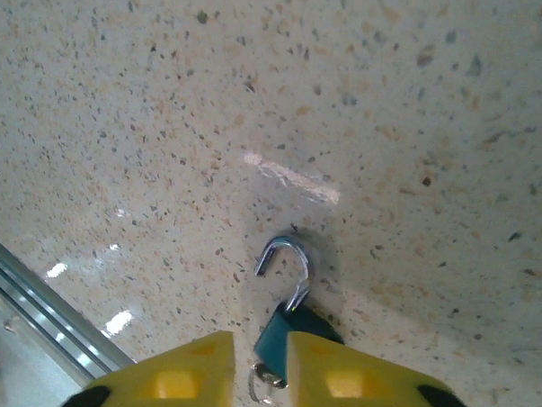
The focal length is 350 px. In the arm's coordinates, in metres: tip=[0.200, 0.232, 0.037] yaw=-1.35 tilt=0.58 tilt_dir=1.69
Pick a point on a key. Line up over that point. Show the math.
Key: at (271, 377)
Spot straight below the gripper: (308, 294)
Error right in the picture ~ -0.010 m
Error up in the picture ~ -0.038 m
Picture right, in the arm's axes = (cos(yaw), sin(yaw)) = (cos(-1.35), sin(-1.35)) = (0.219, -0.976)
Picture up, in the arm's axes = (-sin(yaw), cos(yaw)) = (0.976, 0.219)
Move = error right * picture right + error up * picture up = -0.010 * (0.219, -0.976) + (-0.038) * (0.976, 0.219) = (-0.039, 0.001) m
New position = tip + move = (0.200, 0.232) + (-0.039, 0.001) = (0.161, 0.233) m
Distance to move = sqrt((-0.039)**2 + 0.001**2) = 0.039 m
Already lined up (within 0.02 m)? 0.039 >= 0.02, so no
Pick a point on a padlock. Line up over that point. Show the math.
Padlock: at (277, 332)
Spot straight below the gripper: (308, 294)
Error right in the picture ~ -0.006 m
Error up in the picture ~ -0.014 m
Picture right, in the arm's axes = (cos(yaw), sin(yaw)) = (cos(-1.35), sin(-1.35)) = (0.219, -0.976)
Picture up, in the arm's axes = (-sin(yaw), cos(yaw)) = (0.976, 0.219)
Move = error right * picture right + error up * picture up = -0.006 * (0.219, -0.976) + (-0.014) * (0.976, 0.219) = (-0.015, 0.003) m
New position = tip + move = (0.200, 0.232) + (-0.015, 0.003) = (0.185, 0.235) m
Distance to move = sqrt((-0.015)**2 + 0.003**2) = 0.015 m
Already lined up (within 0.02 m)? 0.015 < 0.02, so yes
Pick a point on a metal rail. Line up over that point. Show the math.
Metal rail: at (30, 295)
Spot straight below the gripper: (308, 294)
Error right in the picture ~ -0.236 m
Error up in the picture ~ -0.094 m
Picture right, in the arm's axes = (cos(yaw), sin(yaw)) = (cos(-1.35), sin(-1.35)) = (0.219, -0.976)
Picture up, in the arm's axes = (-sin(yaw), cos(yaw)) = (0.976, 0.219)
Move = error right * picture right + error up * picture up = -0.236 * (0.219, -0.976) + (-0.094) * (0.976, 0.219) = (-0.143, 0.210) m
New position = tip + move = (0.200, 0.232) + (-0.143, 0.210) = (0.057, 0.442) m
Distance to move = sqrt((-0.143)**2 + 0.210**2) = 0.254 m
Already lined up (within 0.02 m)? 0.254 >= 0.02, so no
